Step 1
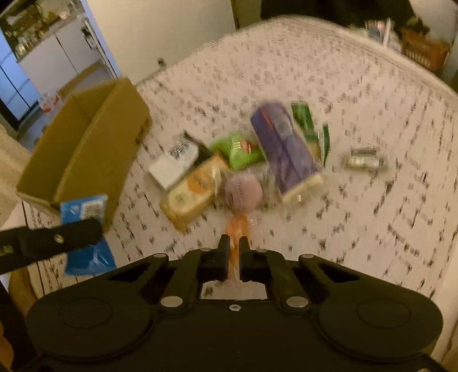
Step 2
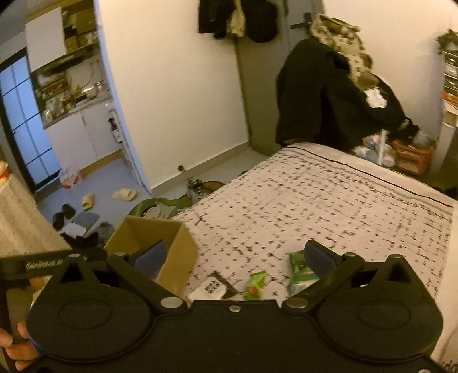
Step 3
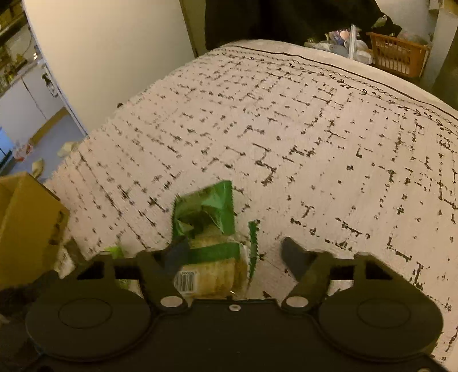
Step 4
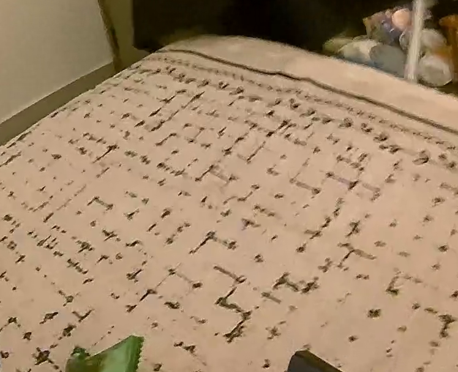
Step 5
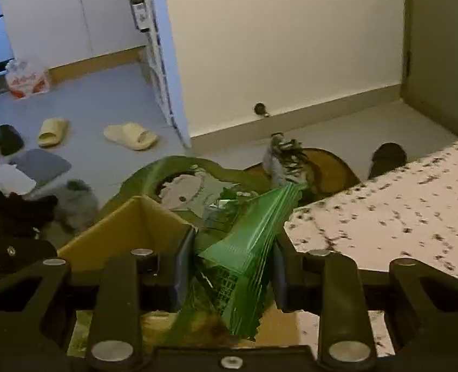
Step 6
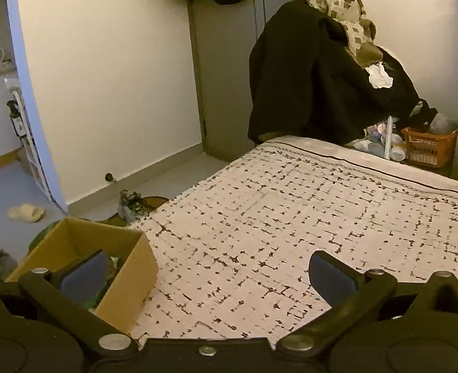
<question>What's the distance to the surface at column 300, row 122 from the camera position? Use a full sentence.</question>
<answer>In camera coordinates, the surface at column 300, row 122 has a depth of 0.808 m.</answer>
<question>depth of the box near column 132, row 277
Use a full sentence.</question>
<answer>The photo places the box near column 132, row 277 at a depth of 0.380 m.</answer>
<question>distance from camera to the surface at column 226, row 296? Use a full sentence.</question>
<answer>The photo places the surface at column 226, row 296 at a depth of 0.428 m.</answer>
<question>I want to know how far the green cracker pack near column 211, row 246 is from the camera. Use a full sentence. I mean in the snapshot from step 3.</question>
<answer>Measured from the camera, the green cracker pack near column 211, row 246 is 0.154 m away.</answer>
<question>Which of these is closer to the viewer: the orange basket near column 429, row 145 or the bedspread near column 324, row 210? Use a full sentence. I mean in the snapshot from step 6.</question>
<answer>Of the orange basket near column 429, row 145 and the bedspread near column 324, row 210, the one in front from the camera's view is the bedspread.</answer>
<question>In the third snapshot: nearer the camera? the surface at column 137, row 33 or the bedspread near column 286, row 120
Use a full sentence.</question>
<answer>Comparing how far the surface at column 137, row 33 and the bedspread near column 286, row 120 are from the camera, the nearer is the bedspread near column 286, row 120.</answer>
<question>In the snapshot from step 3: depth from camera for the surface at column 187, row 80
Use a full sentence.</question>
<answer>The surface at column 187, row 80 has a depth from the camera of 0.364 m.</answer>
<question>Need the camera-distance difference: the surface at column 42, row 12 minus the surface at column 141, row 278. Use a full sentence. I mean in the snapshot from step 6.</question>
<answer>The distance from the camera to the surface at column 42, row 12 exceeds that to the surface at column 141, row 278 by 0.610 m.</answer>
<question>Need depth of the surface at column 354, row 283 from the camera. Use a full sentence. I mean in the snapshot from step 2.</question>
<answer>In camera coordinates, the surface at column 354, row 283 has a depth of 0.071 m.</answer>
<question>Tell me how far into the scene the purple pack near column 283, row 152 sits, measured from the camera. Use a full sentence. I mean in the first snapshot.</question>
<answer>The camera is separated from the purple pack near column 283, row 152 by 0.196 m.</answer>
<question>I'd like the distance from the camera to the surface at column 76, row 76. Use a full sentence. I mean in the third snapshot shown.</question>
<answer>The surface at column 76, row 76 is at a depth of 0.834 m.</answer>
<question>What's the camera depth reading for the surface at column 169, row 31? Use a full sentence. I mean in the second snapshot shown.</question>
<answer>The estimated depth of the surface at column 169, row 31 from the camera is 1.071 m.</answer>
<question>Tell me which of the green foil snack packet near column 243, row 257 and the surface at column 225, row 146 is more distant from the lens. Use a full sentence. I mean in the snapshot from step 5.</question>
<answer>Between the green foil snack packet near column 243, row 257 and the surface at column 225, row 146, the greater distance from the camera belongs to the surface at column 225, row 146.</answer>
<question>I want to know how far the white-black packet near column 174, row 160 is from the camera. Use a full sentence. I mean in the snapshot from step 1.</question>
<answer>The white-black packet near column 174, row 160 is at a depth of 0.248 m.</answer>
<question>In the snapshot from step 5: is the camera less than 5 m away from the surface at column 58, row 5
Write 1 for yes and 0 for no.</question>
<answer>1</answer>
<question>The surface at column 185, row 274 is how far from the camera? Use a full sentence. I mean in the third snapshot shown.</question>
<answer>From where the picture was taken, the surface at column 185, row 274 is about 0.147 m away.</answer>
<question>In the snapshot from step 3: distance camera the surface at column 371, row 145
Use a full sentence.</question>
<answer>The camera depth at the surface at column 371, row 145 is 0.204 m.</answer>
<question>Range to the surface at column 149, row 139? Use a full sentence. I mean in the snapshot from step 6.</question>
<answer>The surface at column 149, row 139 lies at roughly 1.670 m from the camera.</answer>
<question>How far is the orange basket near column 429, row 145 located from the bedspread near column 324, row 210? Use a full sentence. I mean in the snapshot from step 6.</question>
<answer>The segment joining the orange basket near column 429, row 145 and the bedspread near column 324, row 210 has a length of 0.362 m.</answer>
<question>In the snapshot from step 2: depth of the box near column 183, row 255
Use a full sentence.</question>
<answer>The box near column 183, row 255 is at a depth of 0.365 m.</answer>
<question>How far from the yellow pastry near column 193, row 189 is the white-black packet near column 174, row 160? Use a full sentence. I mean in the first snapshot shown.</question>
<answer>A straight line from the white-black packet near column 174, row 160 to the yellow pastry near column 193, row 189 would be 0.053 m long.</answer>
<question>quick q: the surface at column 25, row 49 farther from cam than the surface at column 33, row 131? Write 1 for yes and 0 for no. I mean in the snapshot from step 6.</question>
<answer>0</answer>
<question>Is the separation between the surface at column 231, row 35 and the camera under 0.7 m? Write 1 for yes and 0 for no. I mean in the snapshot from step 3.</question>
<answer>1</answer>
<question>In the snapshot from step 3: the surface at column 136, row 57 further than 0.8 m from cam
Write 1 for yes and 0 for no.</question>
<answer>1</answer>
